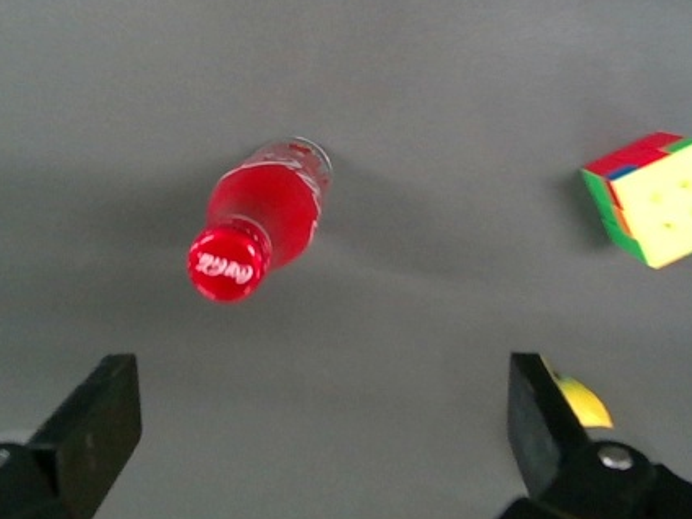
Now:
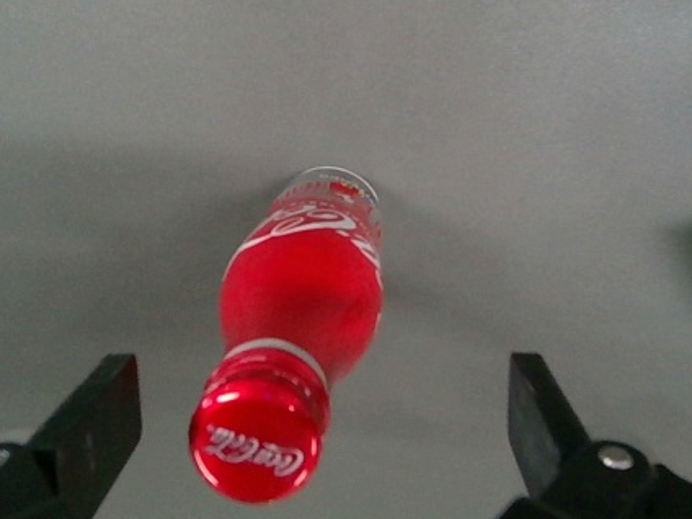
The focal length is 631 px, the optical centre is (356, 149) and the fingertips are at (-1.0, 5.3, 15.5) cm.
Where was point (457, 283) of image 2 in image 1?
[391, 226]
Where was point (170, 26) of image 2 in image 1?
[170, 31]
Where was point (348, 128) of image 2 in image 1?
[305, 106]
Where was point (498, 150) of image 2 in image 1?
[420, 123]
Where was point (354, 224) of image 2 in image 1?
[302, 167]
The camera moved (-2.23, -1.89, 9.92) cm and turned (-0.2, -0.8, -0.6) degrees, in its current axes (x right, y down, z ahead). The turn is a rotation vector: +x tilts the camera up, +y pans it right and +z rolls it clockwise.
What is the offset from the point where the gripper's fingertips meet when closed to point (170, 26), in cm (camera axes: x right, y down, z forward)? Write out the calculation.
Same point in image 1: (170, 31)
Lens distortion: small, but there's too little parallax to triangulate reliably
Depth by eye: about 29.7 cm
Right of the camera = (x - centre x) * depth / focal length = (170 - 356) * 29.7 / 631 = -8.8 cm
Down from the camera = (y - centre y) * depth / focal length = (26 - 149) * 29.7 / 631 = -5.8 cm
Offset = (right, down, depth) - fingertips = (-8.8, -5.8, 29.7) - (-1.0, 5.3, 15.5) = (-7.8, -11.1, 14.2) cm
Between the fingers? no
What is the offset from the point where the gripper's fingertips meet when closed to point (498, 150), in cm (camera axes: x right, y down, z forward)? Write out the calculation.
Same point in image 1: (420, 123)
Lens distortion: small
With the camera's turn undone = (420, 123) rotated by (0.2, 0.8, 0.6) degrees = (429, 121)
Shift in x = 429 - 498 = -69 px
Pixels from centre = 429 - 356 = 73 px
Depth = (focal length * move right - pixels from centre * move ahead) / shift = (631 * (-2.23) - 73 * 9.92) / (-69) = (-1407.13 - 724.16) / (-69) = -2131.29 / (-69) = 30.9 cm
Right of the camera = (x - centre x) * depth / focal length = (498 - 356) * 30.9 / 631 = 7.0 cm
Down from the camera = (y - centre y) * depth / focal length = (150 - 149) * 30.9 / 631 = 0.0 cm
Offset = (right, down, depth) - fingertips = (7.0, 0.0, 30.9) - (-1.0, 5.3, 15.5) = (8.0, -5.3, 15.4) cm
Between the fingers? no
